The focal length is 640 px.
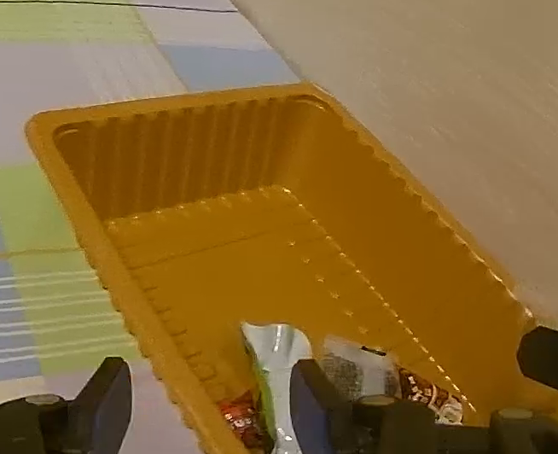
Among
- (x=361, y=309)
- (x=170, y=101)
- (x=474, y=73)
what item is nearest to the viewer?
(x=170, y=101)

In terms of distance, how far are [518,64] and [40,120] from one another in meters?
0.29

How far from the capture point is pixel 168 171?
36.9 cm

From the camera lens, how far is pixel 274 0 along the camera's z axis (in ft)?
1.92

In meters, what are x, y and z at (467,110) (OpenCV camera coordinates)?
(0.132, -0.080, 0.429)

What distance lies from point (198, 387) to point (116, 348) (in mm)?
90

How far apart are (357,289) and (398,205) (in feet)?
0.19

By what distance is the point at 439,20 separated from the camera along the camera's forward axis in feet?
1.43

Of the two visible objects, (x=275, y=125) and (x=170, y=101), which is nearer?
(x=170, y=101)

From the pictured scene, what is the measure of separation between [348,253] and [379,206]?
38mm

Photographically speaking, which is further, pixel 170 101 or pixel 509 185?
pixel 509 185

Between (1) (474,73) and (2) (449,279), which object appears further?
(1) (474,73)

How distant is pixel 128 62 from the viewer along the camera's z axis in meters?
0.49

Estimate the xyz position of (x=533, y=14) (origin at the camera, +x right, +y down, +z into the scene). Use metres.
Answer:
(0.166, -0.135, 0.373)

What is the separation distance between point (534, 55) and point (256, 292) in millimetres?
231

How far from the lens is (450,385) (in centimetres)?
36.4

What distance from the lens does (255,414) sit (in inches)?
11.19

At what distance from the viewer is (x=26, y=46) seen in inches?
18.04

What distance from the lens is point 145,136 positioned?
345mm

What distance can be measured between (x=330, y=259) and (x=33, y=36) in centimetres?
29.4

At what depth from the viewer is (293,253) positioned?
39.8 cm

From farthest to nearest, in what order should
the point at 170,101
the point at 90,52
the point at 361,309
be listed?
the point at 90,52, the point at 361,309, the point at 170,101

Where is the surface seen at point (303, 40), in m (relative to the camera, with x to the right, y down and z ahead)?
(0.024, -0.168, 0.562)
